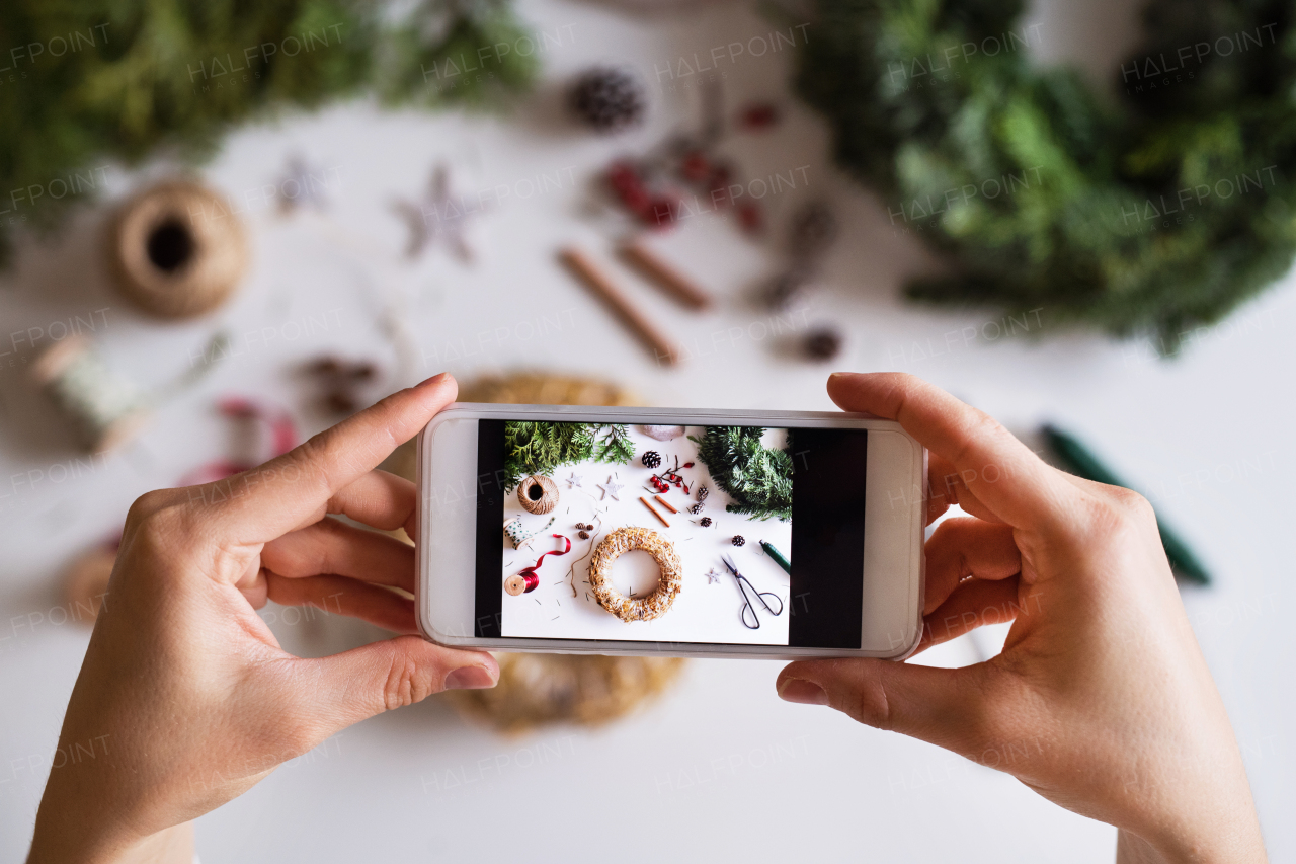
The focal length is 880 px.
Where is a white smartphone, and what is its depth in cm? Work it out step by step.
Pixel: (669, 532)
Edges: (420, 525), (921, 540)
Span in the image = √((921 − 420)² + (540 − 525)²) = 501 px
True span ≈ 15.7 cm
Depth = focal length × true span ÷ span in the image = 880 × 15.7 ÷ 501 = 27.6 cm
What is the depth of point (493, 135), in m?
0.39
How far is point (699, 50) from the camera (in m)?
0.39
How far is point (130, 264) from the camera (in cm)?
35.8
